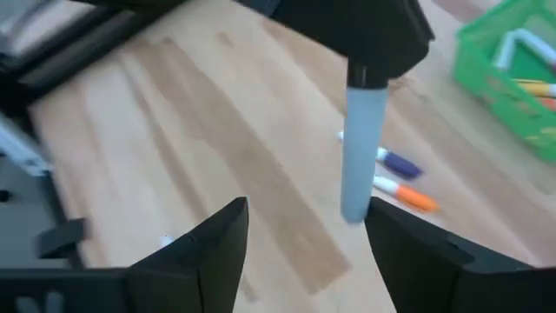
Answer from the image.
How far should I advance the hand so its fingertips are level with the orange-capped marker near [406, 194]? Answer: around 13.8cm
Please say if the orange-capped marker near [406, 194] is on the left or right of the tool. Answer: right
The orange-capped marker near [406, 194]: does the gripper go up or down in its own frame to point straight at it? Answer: down
